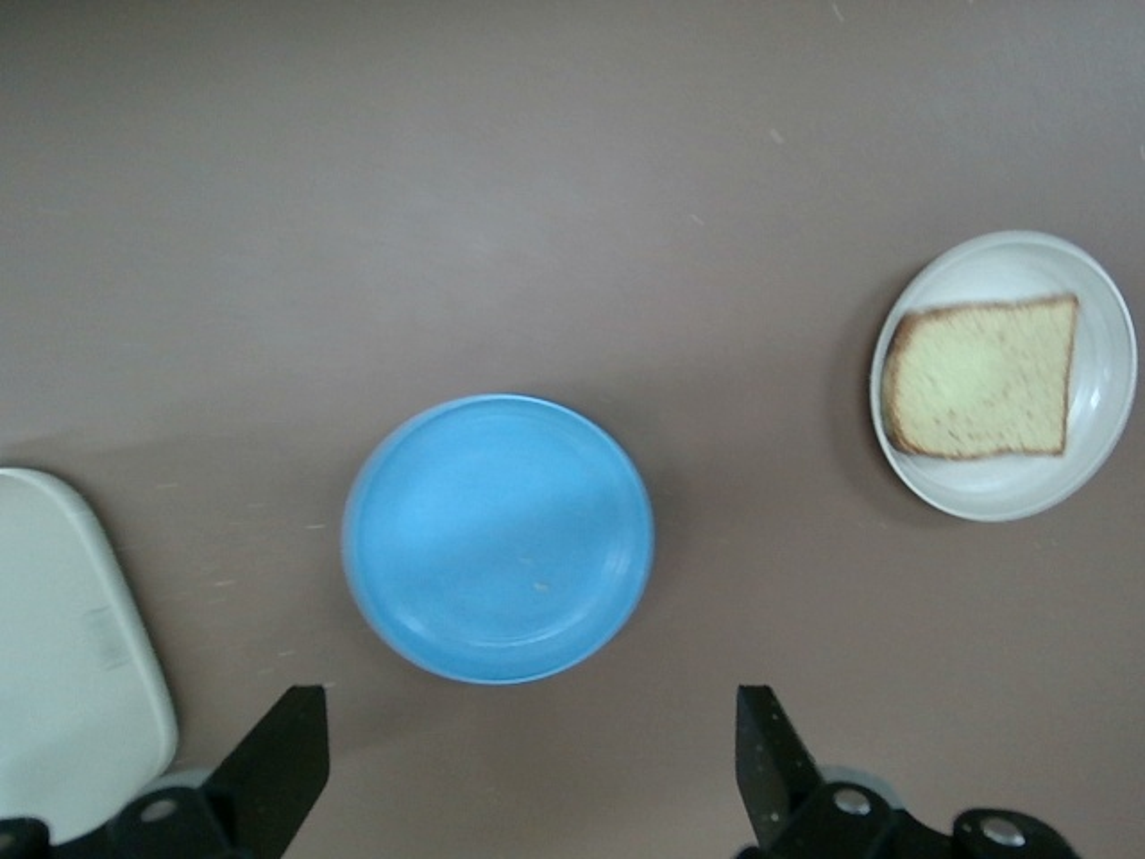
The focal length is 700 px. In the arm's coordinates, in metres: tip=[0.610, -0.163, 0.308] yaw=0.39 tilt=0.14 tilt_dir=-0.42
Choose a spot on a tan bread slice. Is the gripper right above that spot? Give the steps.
Tan bread slice: pixel (975, 376)
Going straight down, the gripper lands at: (518, 445)
Offset right in the image ≈ 0.318 m
Offset up in the image ≈ 0.038 m
Image right, in the arm's axes = (cos(yaw), sin(yaw)) = (cos(0.39), sin(0.39)) = (0.925, 0.380)
Image up, in the arm's axes = (-sin(yaw), cos(yaw)) = (-0.380, 0.925)
Move = offset right · image right + offset up · image up = 0.318 · (0.925, 0.380) + 0.038 · (-0.380, 0.925) = (0.280, 0.156) m
New position = tip + move = (0.610, -0.163) + (0.280, 0.156) = (0.890, -0.007) m
Length of the move = √(0.280² + 0.156²) = 0.321 m
Lined up (within 0.02 m)? 0.321 ≥ 0.02, so no
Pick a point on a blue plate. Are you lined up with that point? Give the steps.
Blue plate: pixel (498, 527)
Going straight down, the gripper lands at: (518, 445)
Offset right in the image ≈ -0.016 m
Offset up in the image ≈ -0.056 m
Image right, in the arm's axes = (cos(yaw), sin(yaw)) = (cos(0.39), sin(0.39)) = (0.925, 0.380)
Image up, in the arm's axes = (-sin(yaw), cos(yaw)) = (-0.380, 0.925)
Move = offset right · image right + offset up · image up = -0.016 · (0.925, 0.380) + (-0.056) · (-0.380, 0.925) = (0.006, -0.058) m
New position = tip + move = (0.610, -0.163) + (0.006, -0.058) = (0.616, -0.221) m
Length of the move = √(0.006² + (-0.058)²) = 0.058 m
Lined up (within 0.02 m)? 0.058 ≥ 0.02, so no
